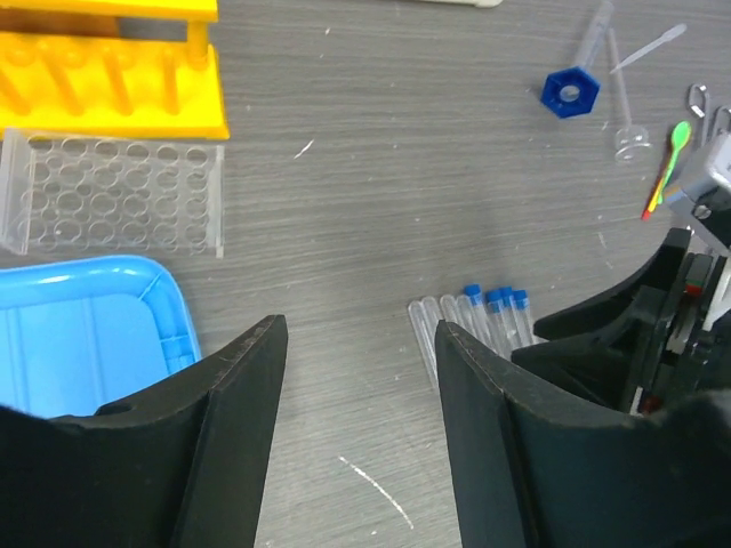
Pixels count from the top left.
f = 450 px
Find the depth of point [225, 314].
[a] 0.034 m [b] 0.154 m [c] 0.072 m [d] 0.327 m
[d]
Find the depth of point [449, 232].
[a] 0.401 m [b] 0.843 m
[a]
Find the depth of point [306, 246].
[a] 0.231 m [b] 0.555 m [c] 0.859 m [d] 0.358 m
[d]
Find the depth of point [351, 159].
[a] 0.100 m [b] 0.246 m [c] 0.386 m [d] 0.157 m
[c]
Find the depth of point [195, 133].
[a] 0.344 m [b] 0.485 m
[a]
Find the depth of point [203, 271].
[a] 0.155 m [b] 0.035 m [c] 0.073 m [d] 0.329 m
[d]
